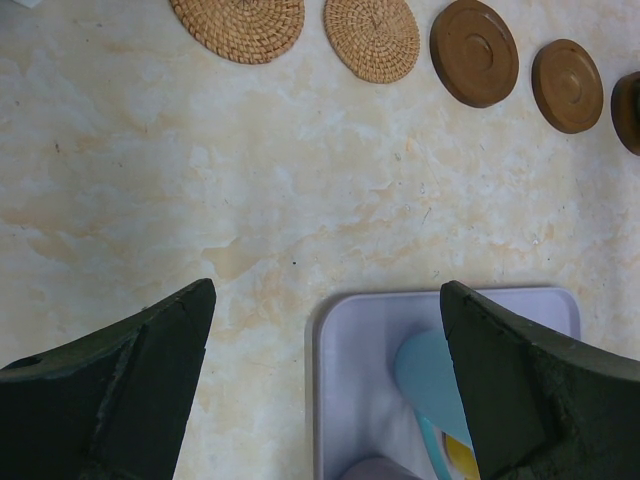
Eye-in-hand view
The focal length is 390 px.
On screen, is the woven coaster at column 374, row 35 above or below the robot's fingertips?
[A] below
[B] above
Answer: [B] above
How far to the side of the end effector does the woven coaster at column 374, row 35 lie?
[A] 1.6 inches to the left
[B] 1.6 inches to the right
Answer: [B] 1.6 inches to the right
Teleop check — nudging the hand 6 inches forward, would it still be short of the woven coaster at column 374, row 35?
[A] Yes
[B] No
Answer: [A] Yes
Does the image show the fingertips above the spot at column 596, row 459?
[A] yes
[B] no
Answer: [A] yes
